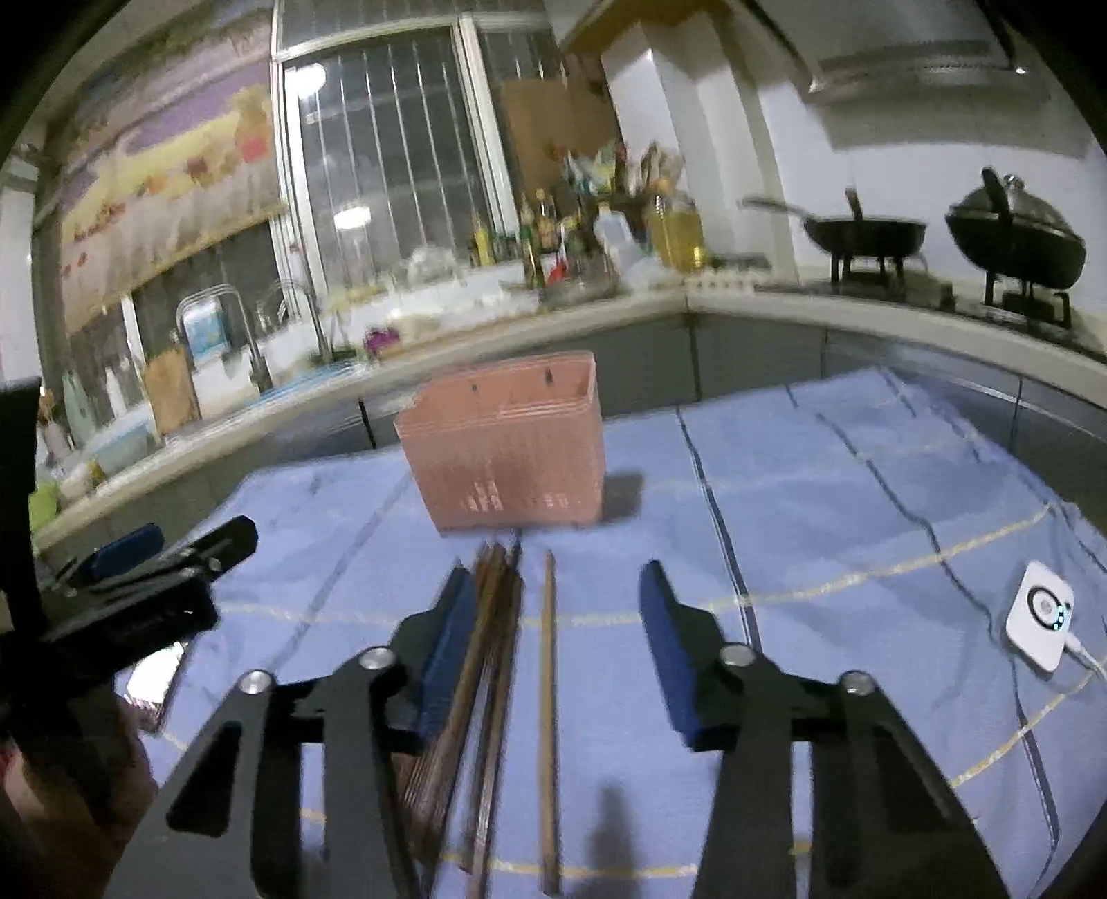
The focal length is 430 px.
* **the pink perforated utensil basket z-depth:** 32.3 centimeters
* **the pink perforated utensil basket est. width:** 16.1 centimeters
* **the wok near (882, 238) depth (from camera):** 55.3 centimeters
